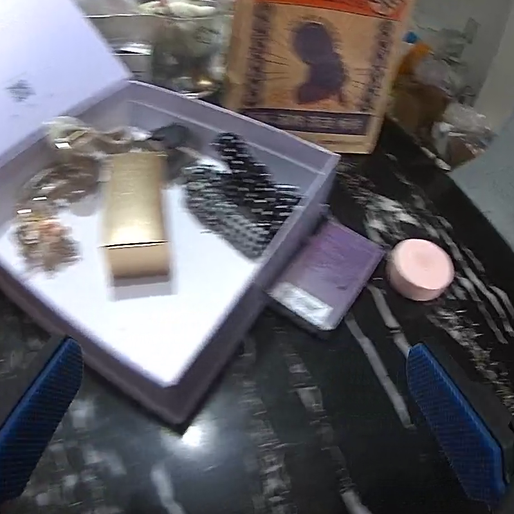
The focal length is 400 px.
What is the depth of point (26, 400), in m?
0.074
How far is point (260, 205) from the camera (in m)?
0.305
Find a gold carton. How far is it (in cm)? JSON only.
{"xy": [136, 219], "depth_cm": 26.4}
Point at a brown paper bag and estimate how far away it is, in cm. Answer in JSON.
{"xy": [323, 26], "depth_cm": 30.6}
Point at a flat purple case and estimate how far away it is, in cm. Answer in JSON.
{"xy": [330, 273], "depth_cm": 27.7}
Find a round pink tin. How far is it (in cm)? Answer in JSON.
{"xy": [421, 268], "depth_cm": 28.1}
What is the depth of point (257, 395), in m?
0.228
